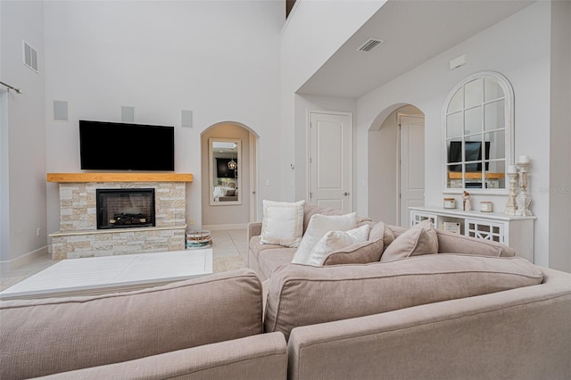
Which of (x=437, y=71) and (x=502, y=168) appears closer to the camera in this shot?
(x=502, y=168)

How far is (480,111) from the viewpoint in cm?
285

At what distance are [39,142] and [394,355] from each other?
5.28m

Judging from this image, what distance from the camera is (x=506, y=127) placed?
8.48 ft

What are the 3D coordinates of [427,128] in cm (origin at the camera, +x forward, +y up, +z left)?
(355, 83, -190)

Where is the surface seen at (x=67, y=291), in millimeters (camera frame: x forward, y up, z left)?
(1629, -619, 1333)

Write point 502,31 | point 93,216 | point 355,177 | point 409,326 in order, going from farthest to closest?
1. point 355,177
2. point 93,216
3. point 502,31
4. point 409,326

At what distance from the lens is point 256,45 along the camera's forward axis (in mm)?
5160

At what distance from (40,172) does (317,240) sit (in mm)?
4549

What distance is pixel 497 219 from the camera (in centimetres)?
234

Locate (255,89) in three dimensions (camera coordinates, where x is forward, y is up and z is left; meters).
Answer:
(5.15, 1.94, 0.58)

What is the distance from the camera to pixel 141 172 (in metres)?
4.54

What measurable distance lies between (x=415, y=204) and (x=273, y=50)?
13.1ft

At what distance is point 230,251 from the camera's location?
427 cm

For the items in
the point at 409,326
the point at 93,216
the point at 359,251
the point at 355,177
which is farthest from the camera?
the point at 355,177

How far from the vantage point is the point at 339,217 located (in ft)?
6.49

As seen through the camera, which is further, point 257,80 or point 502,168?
point 257,80

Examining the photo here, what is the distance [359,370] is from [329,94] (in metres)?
4.61

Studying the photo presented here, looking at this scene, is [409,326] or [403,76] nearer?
[409,326]

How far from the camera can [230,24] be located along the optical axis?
5027 mm

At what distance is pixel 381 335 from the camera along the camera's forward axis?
68 cm

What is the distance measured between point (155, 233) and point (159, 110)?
2122mm

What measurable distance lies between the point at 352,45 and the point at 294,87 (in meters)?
1.68
